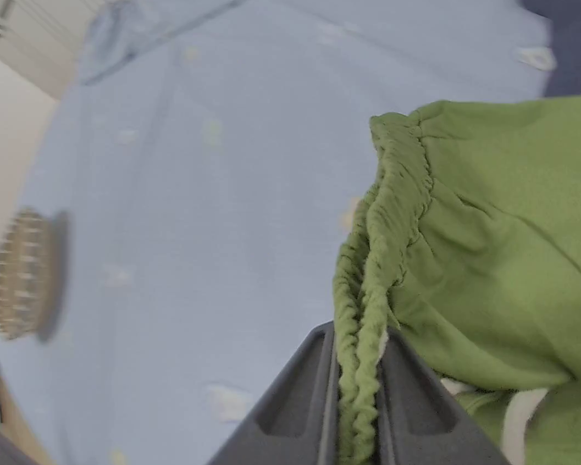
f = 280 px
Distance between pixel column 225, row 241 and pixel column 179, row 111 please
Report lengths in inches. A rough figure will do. Around 9 in.
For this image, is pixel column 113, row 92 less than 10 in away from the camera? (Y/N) N.
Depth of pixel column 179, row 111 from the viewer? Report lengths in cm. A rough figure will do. Around 40 cm.
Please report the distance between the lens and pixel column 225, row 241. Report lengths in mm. Around 280 mm.
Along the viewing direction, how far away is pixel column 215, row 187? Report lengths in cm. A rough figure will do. Around 31 cm.
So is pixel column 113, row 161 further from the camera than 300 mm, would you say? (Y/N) Y.
